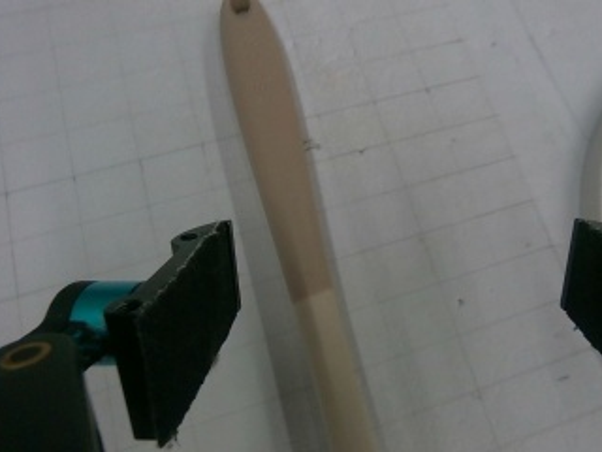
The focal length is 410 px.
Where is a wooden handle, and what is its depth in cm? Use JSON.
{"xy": [258, 74], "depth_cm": 15.2}
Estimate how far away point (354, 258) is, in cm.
15.0
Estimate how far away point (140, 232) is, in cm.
14.8
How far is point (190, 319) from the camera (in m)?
0.078
